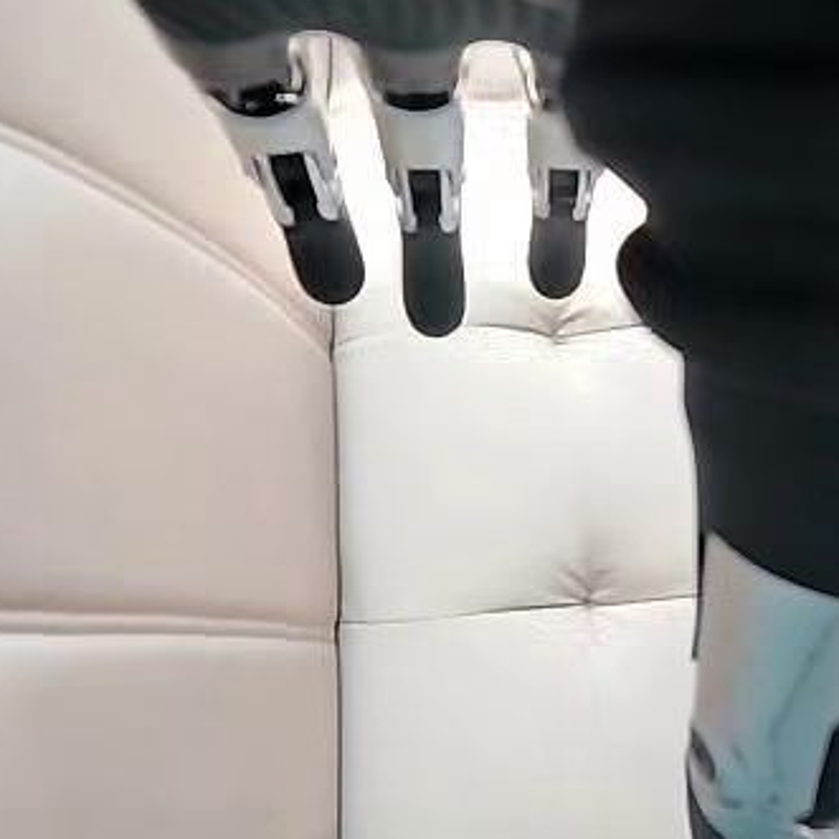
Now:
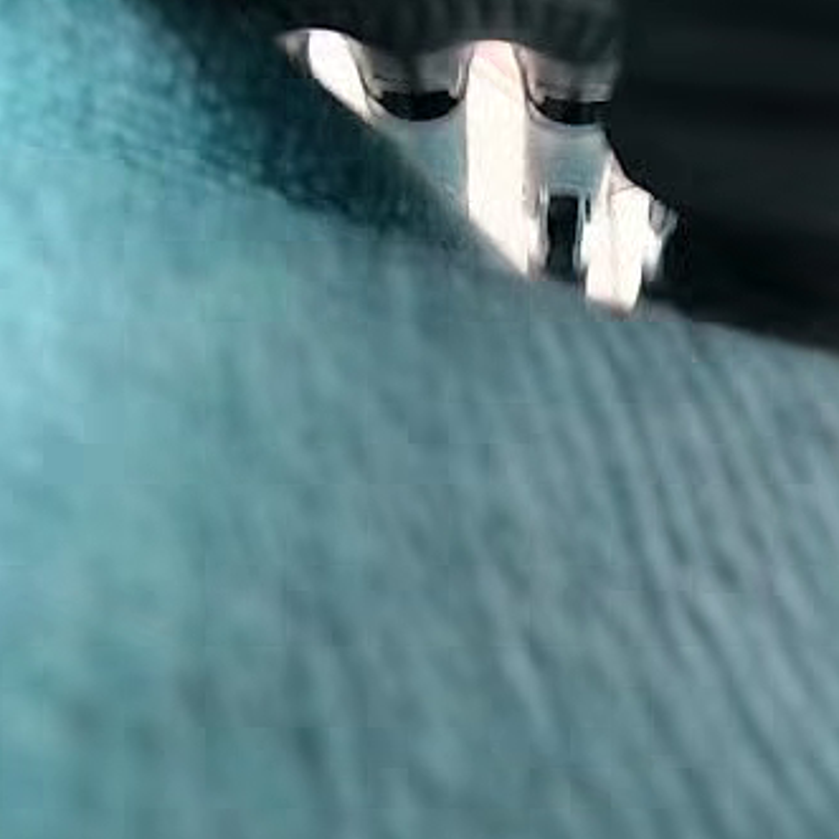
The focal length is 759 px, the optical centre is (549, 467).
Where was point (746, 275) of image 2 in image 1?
on the gripper
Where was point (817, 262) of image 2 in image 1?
on the gripper
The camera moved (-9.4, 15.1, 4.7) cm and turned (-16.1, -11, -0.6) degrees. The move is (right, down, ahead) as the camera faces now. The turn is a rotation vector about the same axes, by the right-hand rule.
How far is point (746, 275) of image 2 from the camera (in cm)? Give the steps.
Same point in image 1: it moves with the camera, so can't triangulate
Depth by eye ≈ 7.2 cm
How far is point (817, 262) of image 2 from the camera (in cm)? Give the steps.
Same point in image 1: it moves with the camera, so can't triangulate
Depth by eye ≈ 6.7 cm
